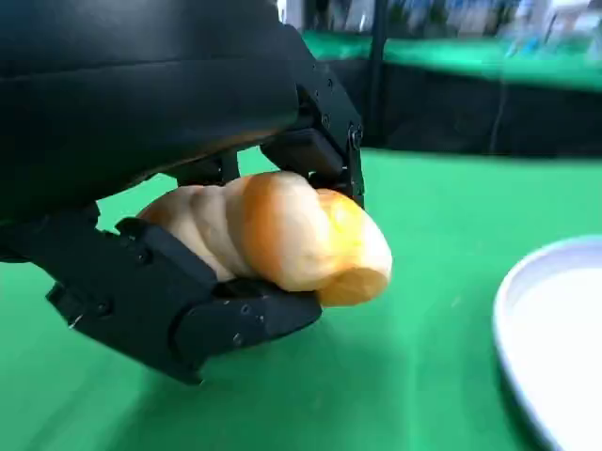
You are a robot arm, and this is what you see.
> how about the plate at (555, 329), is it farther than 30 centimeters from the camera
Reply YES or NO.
NO
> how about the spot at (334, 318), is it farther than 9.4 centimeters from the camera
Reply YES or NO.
YES
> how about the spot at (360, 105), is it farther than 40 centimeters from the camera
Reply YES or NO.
YES
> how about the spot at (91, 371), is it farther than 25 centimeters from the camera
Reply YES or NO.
NO
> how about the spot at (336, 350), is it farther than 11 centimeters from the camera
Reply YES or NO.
YES
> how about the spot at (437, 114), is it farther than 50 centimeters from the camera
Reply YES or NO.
YES
